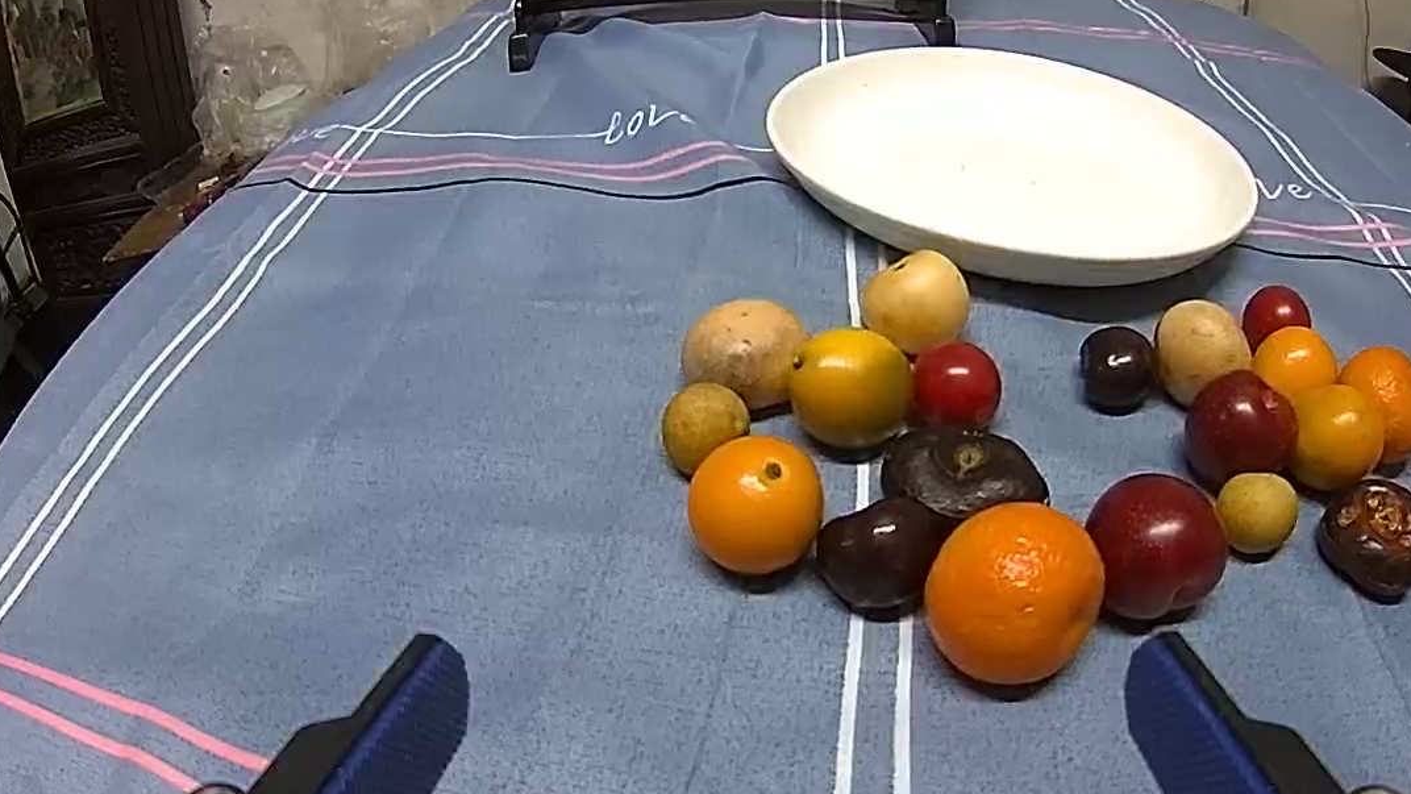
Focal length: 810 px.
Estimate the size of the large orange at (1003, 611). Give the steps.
Actual size ≈ 4.5 cm
Edge pixels: (971, 677), (1055, 510)
Size in the image = √((1055 - 971)² + (677 - 510)²) = 187 px
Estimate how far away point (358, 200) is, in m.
0.391
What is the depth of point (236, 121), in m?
1.118
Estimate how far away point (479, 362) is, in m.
0.294
